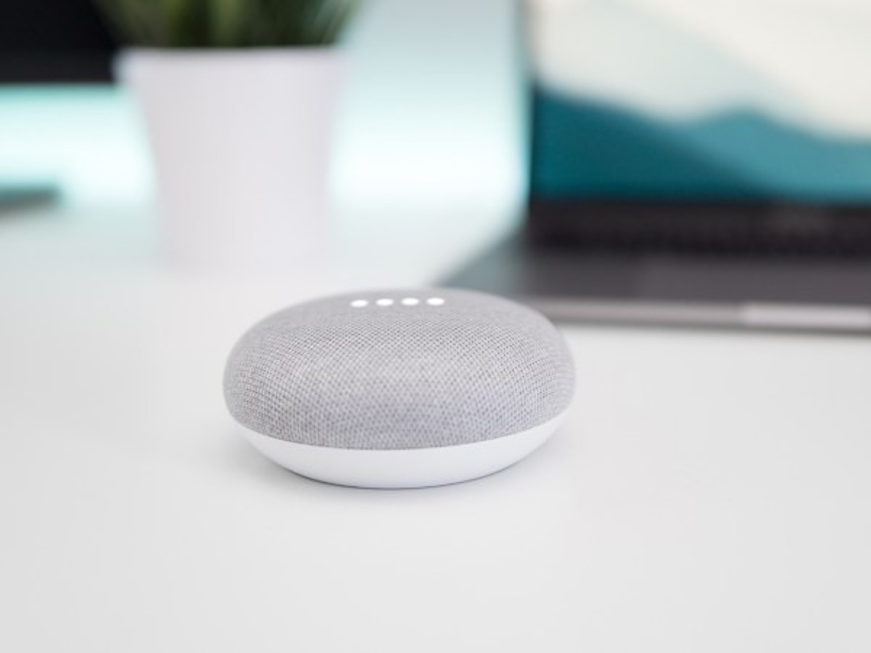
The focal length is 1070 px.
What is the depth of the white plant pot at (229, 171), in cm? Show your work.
Edge pixels: (117, 70), (342, 70)
Physical span ≈ 15.1 cm
Apparent span = 342 - 117 = 225 px
Depth = focal length × physical span / apparent span = 1070 × 15.1 / 225 = 71.8 cm
